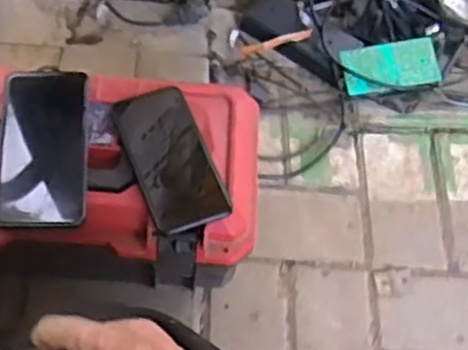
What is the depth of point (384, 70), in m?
0.933
